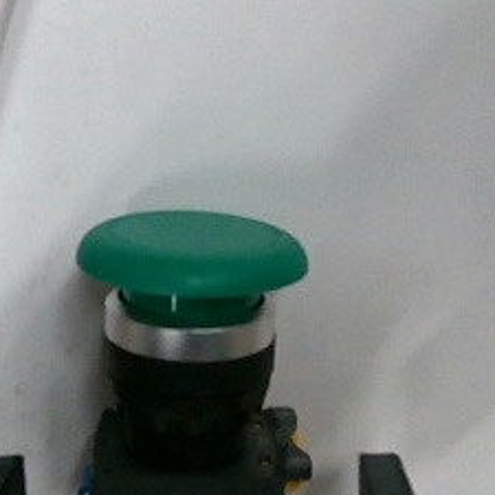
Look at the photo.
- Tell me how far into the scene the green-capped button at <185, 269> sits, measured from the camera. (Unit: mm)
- 131 mm
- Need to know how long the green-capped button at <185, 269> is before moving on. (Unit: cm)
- 3.6 cm
